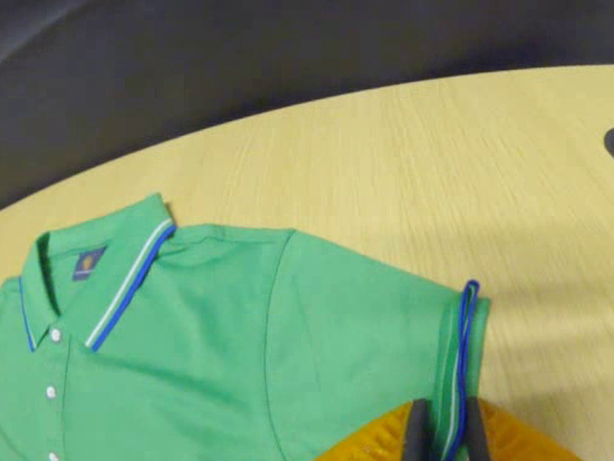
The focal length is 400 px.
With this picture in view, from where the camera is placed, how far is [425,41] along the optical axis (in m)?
0.29

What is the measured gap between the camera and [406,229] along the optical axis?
203 millimetres

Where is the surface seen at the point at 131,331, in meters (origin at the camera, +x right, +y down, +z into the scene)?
(-0.110, 0.064, 0.213)

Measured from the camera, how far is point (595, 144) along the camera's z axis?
0.20 metres

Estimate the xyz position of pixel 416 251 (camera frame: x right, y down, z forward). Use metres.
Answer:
(0.054, 0.012, 0.191)

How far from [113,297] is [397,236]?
0.607 feet

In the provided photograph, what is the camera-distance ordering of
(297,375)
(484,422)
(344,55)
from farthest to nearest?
(344,55), (297,375), (484,422)

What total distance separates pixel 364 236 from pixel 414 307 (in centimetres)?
5.5

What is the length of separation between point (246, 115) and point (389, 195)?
0.659 ft

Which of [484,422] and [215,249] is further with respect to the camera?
[215,249]

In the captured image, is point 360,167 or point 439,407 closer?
point 439,407

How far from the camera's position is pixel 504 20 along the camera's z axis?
10.32 inches

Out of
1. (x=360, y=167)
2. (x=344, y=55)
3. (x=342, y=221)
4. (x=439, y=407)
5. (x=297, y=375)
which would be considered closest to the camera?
(x=439, y=407)

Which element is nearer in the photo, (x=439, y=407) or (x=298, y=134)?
(x=439, y=407)

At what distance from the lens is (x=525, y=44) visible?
28.0 centimetres

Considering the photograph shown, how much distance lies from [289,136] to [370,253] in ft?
0.49

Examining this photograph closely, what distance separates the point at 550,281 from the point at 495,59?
0.847 feet

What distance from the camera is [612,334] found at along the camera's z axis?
0.12 metres

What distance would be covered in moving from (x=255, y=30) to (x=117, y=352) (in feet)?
0.92

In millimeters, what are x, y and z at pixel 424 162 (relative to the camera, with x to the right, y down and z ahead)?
(72, -49, 236)

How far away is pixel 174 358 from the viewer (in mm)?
189

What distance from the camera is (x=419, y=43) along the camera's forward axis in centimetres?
29.3

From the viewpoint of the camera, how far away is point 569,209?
0.578ft
